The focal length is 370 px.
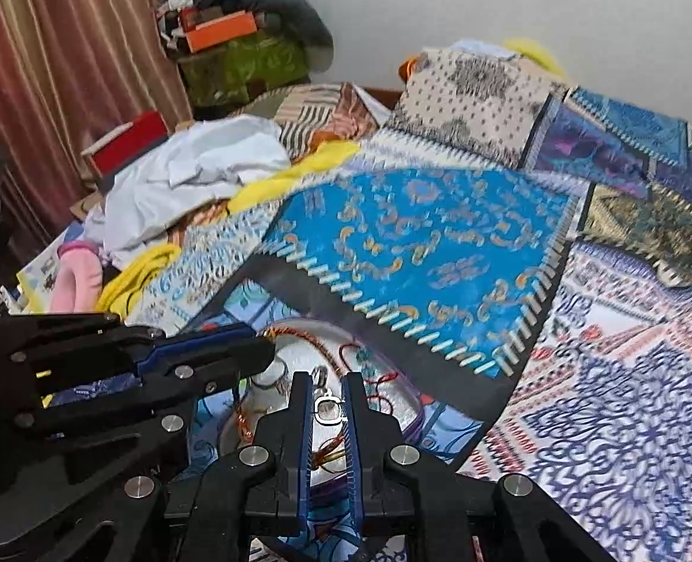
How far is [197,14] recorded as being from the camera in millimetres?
1139

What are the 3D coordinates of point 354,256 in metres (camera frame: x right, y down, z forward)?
(0.007, -0.018, 0.269)

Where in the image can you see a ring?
(328, 411)

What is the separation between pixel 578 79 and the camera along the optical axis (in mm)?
977

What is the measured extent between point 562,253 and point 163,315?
1.109ft

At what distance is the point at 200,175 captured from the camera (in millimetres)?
668

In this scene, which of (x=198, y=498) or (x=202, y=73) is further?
(x=202, y=73)

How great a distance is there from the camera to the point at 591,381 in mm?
167

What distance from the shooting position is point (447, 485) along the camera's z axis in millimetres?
68

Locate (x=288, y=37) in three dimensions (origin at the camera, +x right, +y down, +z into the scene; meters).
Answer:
(-0.235, -1.096, 1.362)

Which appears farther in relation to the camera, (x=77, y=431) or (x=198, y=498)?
(x=77, y=431)

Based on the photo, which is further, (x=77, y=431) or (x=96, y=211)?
(x=96, y=211)

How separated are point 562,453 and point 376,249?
19.1 centimetres

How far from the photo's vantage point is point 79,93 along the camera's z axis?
3.804 feet

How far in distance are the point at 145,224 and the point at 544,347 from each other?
66.7 cm

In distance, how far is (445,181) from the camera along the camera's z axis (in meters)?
0.328

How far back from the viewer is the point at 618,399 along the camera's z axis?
139mm

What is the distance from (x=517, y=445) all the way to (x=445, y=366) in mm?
72
